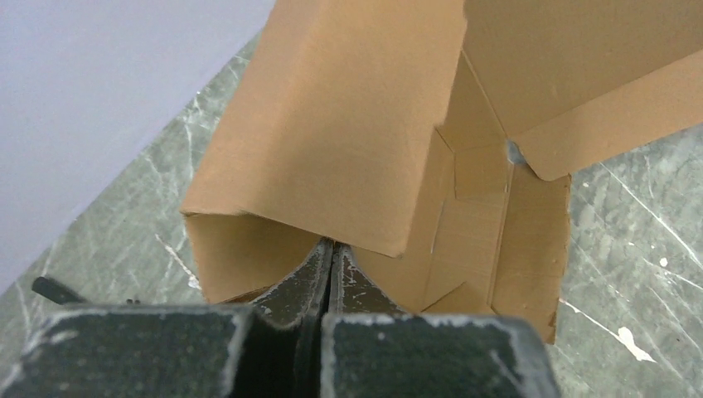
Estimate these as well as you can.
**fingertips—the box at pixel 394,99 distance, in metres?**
0.063 m

